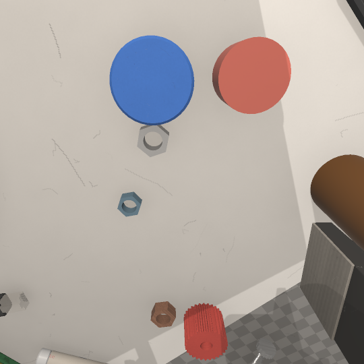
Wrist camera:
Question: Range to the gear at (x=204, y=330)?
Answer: 0.188 m

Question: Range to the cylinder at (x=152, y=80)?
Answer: 0.126 m

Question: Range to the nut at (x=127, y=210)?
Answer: 0.172 m

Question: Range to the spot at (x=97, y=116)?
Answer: 0.153 m

